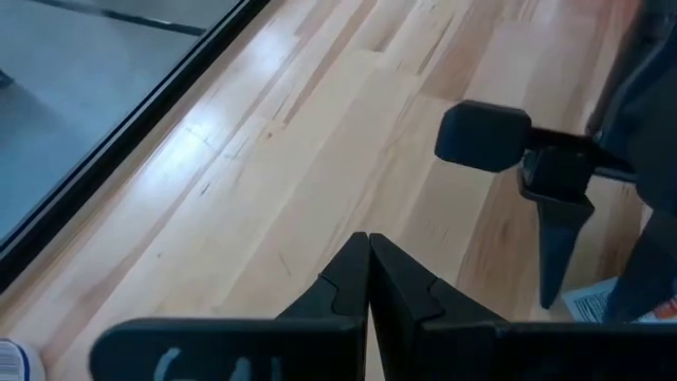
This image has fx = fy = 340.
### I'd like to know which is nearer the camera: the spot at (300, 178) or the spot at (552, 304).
The spot at (552, 304).

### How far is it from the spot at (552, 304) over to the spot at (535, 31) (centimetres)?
24.9cm.

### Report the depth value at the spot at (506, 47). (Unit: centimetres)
30.7cm.

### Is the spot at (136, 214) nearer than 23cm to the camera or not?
Nope.

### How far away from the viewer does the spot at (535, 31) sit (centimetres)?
31.1cm.

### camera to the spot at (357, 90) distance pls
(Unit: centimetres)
31.7cm.

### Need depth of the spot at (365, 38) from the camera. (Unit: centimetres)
35.6cm.

